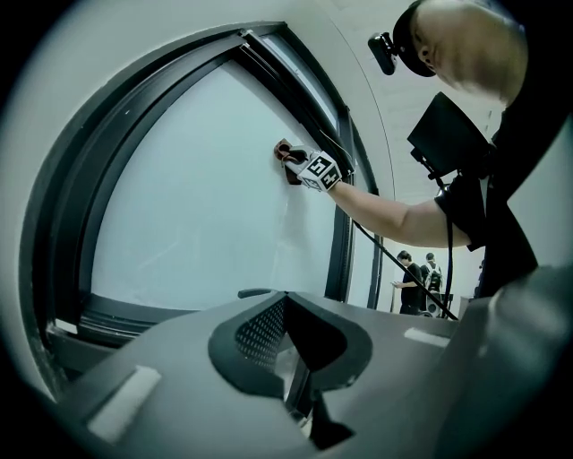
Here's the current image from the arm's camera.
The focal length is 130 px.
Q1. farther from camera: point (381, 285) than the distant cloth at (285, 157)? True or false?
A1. true

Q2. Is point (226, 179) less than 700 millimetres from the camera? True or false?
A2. true

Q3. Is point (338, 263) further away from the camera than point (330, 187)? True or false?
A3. true

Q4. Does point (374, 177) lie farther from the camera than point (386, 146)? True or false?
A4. true

